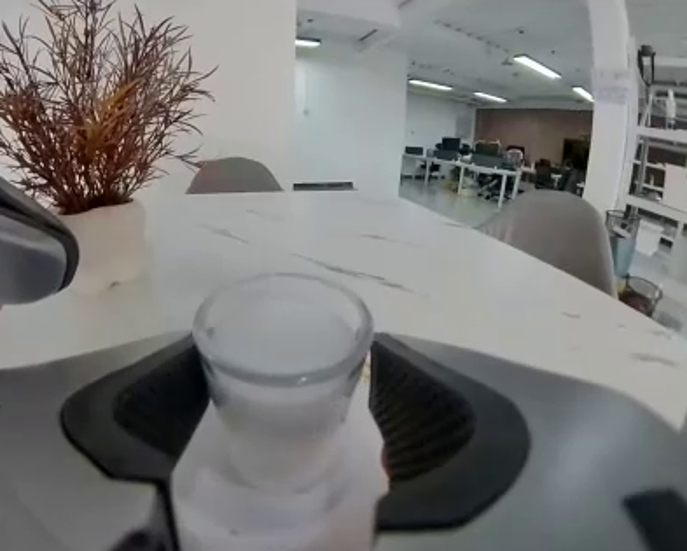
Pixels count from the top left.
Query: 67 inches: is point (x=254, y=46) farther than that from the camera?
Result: No
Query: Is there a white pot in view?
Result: Yes
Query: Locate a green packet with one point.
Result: Not in the image
